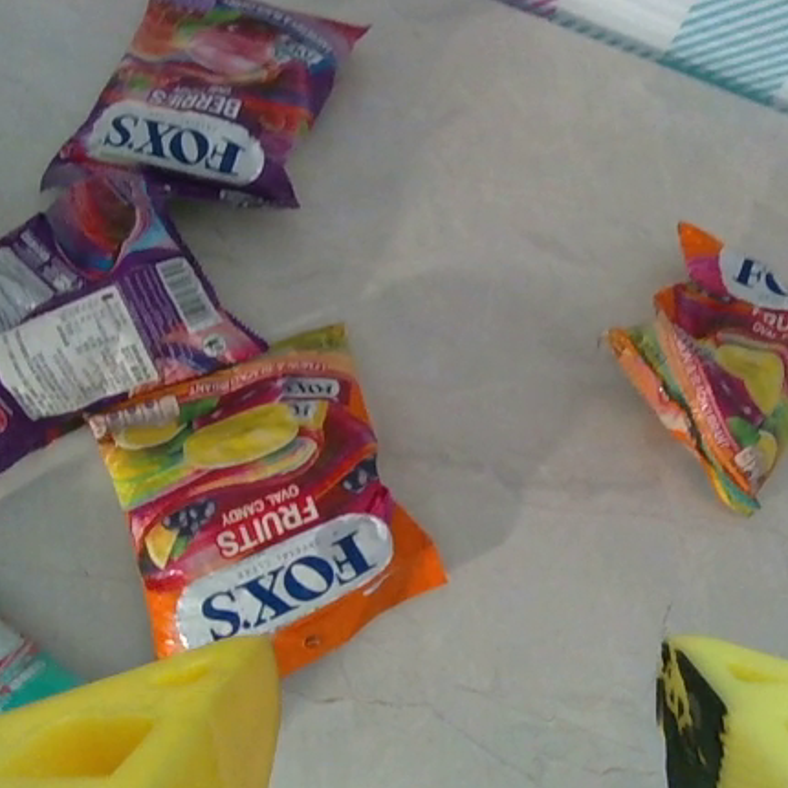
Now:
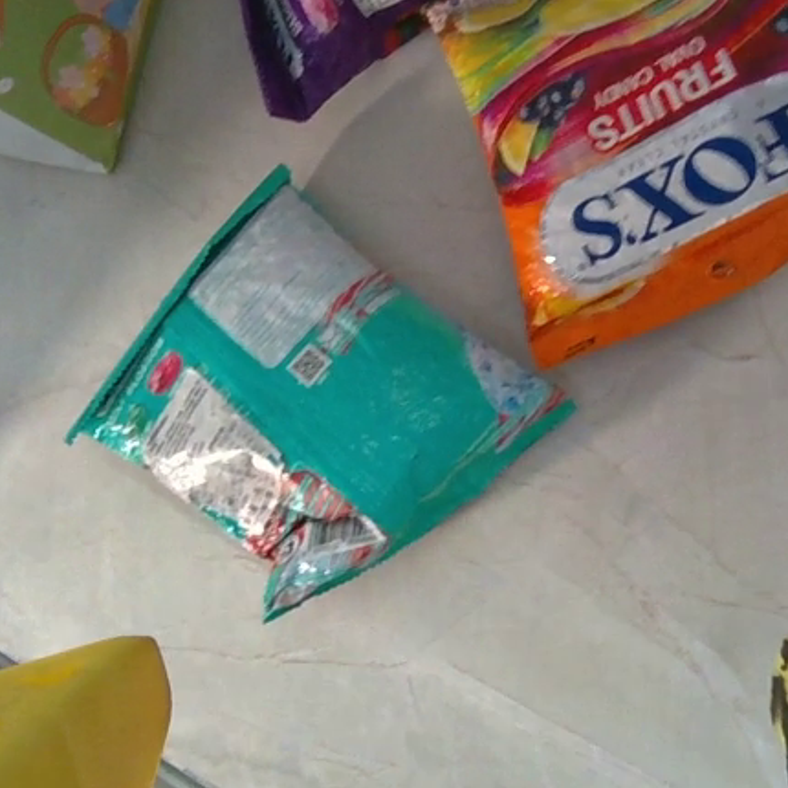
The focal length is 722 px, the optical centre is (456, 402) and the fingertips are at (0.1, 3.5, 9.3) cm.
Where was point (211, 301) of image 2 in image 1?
out of view
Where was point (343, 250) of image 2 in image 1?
out of view
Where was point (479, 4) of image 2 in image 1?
[134, 422]
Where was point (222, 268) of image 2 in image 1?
out of view
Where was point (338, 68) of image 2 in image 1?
[0, 458]
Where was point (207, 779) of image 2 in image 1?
out of view
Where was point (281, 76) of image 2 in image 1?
out of view
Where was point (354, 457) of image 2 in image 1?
out of view
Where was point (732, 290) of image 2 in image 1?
[320, 654]
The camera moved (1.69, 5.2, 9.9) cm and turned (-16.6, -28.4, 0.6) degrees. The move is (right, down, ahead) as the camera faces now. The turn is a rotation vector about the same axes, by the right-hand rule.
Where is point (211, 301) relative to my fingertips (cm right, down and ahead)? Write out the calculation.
Match in image 1: out of view, so can't triangulate
Depth by eye: about 26.9 cm
Right of the camera = (x - centre x) * depth / focal length = (211 - 456) * 26.9 / 722 = -9.1 cm
Down from the camera = (y - centre y) * depth / focal length = (301 - 402) * 26.9 / 722 = -3.8 cm
From the fingertips = (right, down, depth) - fingertips = (-9.1, -3.8, 26.9) - (0.1, 3.5, 9.3) = (-9.2, -7.3, 17.6) cm
Would the fingertips close on that exact spot? no
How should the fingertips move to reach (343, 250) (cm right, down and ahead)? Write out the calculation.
Match in image 1: out of view, so can't triangulate
Depth by eye: about 26.8 cm
Right of the camera = (x - centre x) * depth / focal length = (343 - 456) * 26.8 / 722 = -4.2 cm
Down from the camera = (y - centre y) * depth / focal length = (250 - 402) * 26.8 / 722 = -5.6 cm
From the fingertips = (right, down, depth) - fingertips = (-4.2, -5.6, 26.8) - (0.1, 3.5, 9.3) = (-4.3, -9.1, 17.5) cm
Would the fingertips close on that exact spot? no
